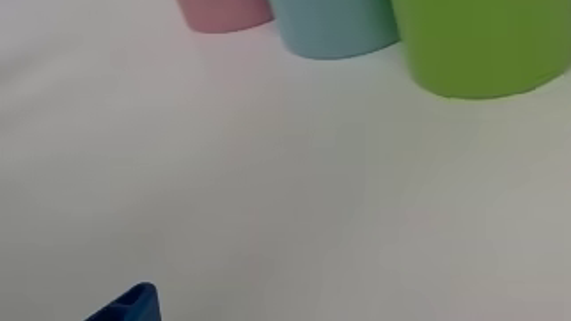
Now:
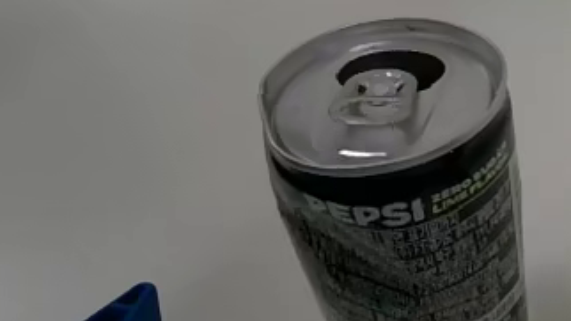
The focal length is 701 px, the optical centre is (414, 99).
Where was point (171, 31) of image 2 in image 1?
[69, 288]
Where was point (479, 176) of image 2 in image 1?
out of view
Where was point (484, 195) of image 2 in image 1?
out of view
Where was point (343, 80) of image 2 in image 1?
out of view
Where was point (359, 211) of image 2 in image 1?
out of view
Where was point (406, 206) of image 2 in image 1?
out of view
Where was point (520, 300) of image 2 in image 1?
out of view
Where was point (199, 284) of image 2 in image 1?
out of view
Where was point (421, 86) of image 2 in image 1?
out of view
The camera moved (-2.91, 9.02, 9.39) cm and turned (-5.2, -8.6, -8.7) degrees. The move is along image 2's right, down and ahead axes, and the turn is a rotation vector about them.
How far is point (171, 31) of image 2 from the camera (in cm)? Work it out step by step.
In image 1: (69, 288)
Lens distortion: small
Without the rotation = (69, 288) rotated by (5.2, 8.6, 8.7) degrees = (178, 170)
Parallax in y = 170 − 31 = 139 px
Pixels from centre = 170 − 99 = 71 px
Depth = (focal length × move down − pixels from centre × move ahead) ÷ parallax = (701 × 9.02 − 71 × 9.39) ÷ 139 = (6323.02 − 666.69) ÷ 139 = 5656.33 ÷ 139 = 40.7 cm
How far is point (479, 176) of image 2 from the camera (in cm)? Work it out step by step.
In image 1: out of view, so can't triangulate
Estimated depth ≈ 13.4 cm
